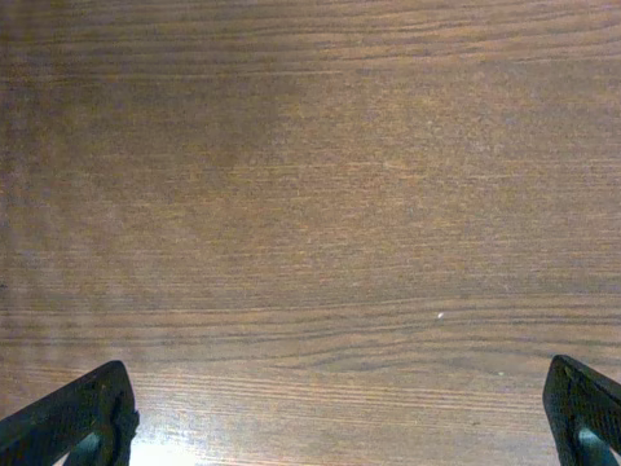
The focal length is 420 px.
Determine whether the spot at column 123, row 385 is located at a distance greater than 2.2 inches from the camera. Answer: yep
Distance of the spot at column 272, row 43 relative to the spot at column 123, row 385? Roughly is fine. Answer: It's about 8 inches.
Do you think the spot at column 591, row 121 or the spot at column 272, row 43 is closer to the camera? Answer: That would be the spot at column 591, row 121.
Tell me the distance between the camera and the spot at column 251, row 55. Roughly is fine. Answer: About 10 inches.
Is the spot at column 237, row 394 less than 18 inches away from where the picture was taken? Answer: yep
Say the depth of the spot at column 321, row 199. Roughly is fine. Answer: Maybe 10 inches.
